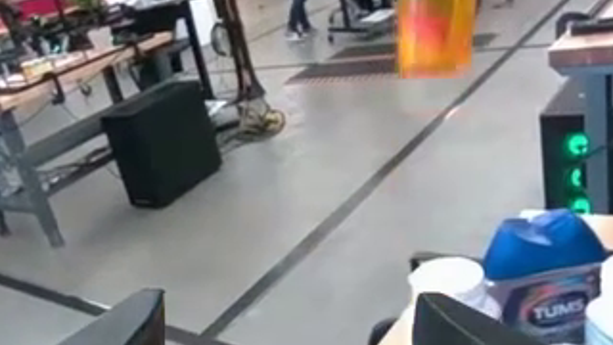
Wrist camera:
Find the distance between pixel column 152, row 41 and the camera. It's 373.5 centimeters away.
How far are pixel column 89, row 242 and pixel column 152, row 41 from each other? I get 129.5 centimeters.
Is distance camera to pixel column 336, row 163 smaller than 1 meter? no
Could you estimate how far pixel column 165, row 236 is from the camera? 307.2 centimeters or so.
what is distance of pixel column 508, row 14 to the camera Roughly 558.1 centimeters from the viewpoint.
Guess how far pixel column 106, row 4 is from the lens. About 387.2 centimeters.
